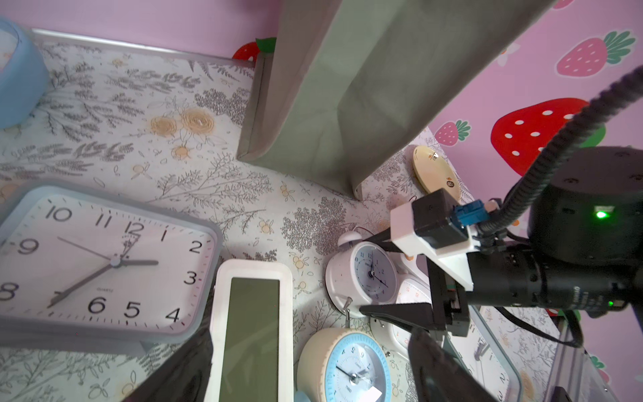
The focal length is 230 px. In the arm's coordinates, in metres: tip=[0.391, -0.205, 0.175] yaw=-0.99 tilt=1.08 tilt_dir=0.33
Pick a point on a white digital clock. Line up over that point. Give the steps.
White digital clock: at (249, 331)
Going straight down, the gripper lands at: (253, 345)
Error right in the picture ~ -0.004 m
Error up in the picture ~ 0.010 m
Picture right, in the arm's axes = (cos(yaw), sin(yaw)) = (cos(-0.99), sin(-0.99)) = (0.549, -0.836)
Picture up, in the arm's axes = (-sin(yaw), cos(yaw)) = (0.836, 0.549)
Move = error right * picture right + error up * picture up = -0.004 * (0.549, -0.836) + 0.010 * (0.836, 0.549) = (0.006, 0.009) m
Target = tip + move = (0.391, -0.205) + (0.006, 0.009) = (0.397, -0.196) m
Distance to move = sqrt(0.006**2 + 0.009**2) = 0.011 m
Lined up to begin with (within 0.02 m)? 0.011 < 0.02, so yes
